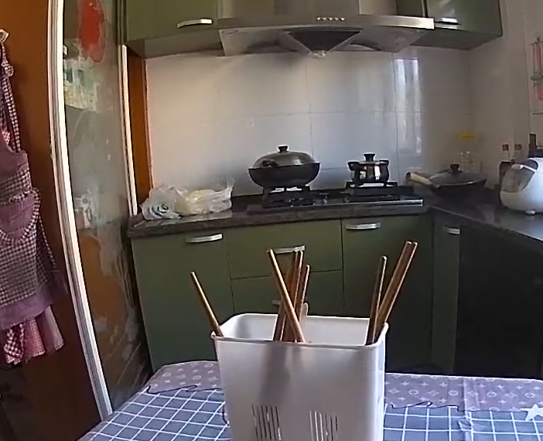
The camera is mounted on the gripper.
Q: What's the as-the-crow-flies distance from pixel (15,131) to pixel (325,302)?
[A] 1.40 metres [B] 0.29 metres [C] 0.83 metres [D] 0.49 metres
A: [A] 1.40 metres
Q: What's the as-the-crow-flies distance from pixel (260,43) to pixel (394,152)?
[A] 0.31 metres [B] 0.90 metres [C] 0.52 metres [D] 1.54 metres
A: [B] 0.90 metres
Q: What's the as-the-crow-flies distance from pixel (133,193) to pixel (55,141)?
[A] 0.84 metres [B] 0.39 metres
A: [A] 0.84 metres
Q: How far away does pixel (133,193) sit from the point where this was shot?
[A] 3.13 metres [B] 2.14 metres [C] 4.59 metres [D] 1.46 metres
A: [B] 2.14 metres
Q: Need depth of pixel (325,302) from the camera.
[A] 0.26 metres [B] 1.01 metres [C] 0.51 metres [D] 2.01 metres
A: [D] 2.01 metres
